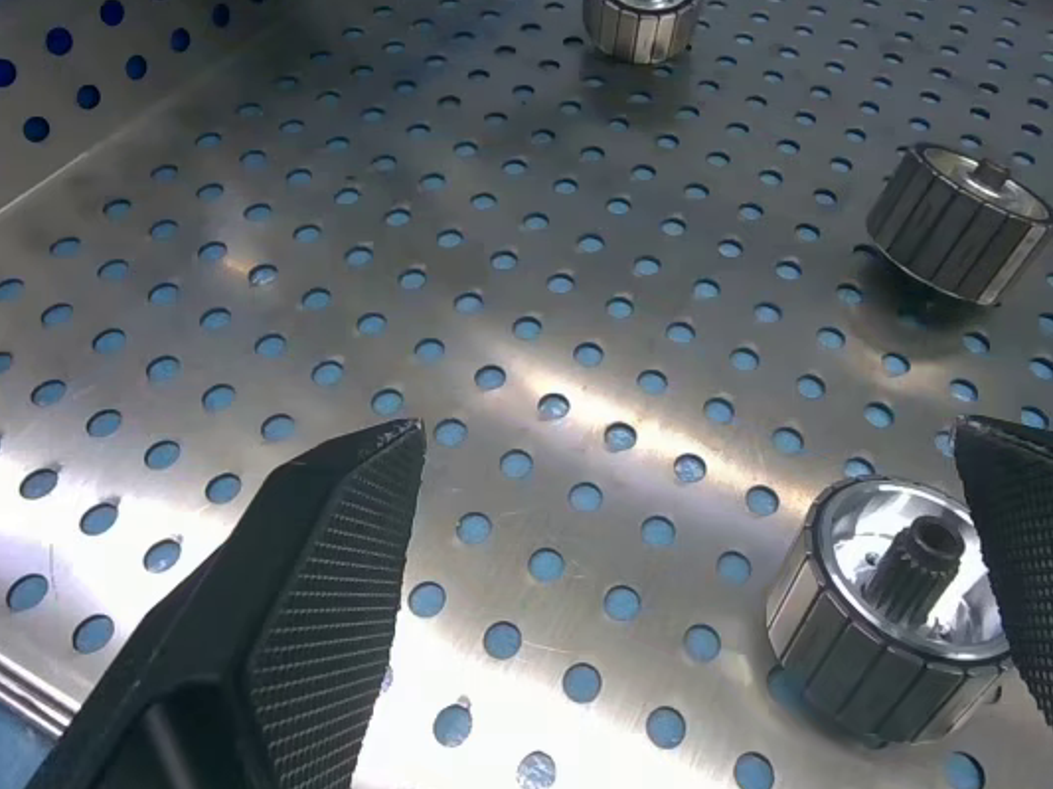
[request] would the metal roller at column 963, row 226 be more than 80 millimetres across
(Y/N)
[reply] N.
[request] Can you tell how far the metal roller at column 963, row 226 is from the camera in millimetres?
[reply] 174 millimetres from the camera.
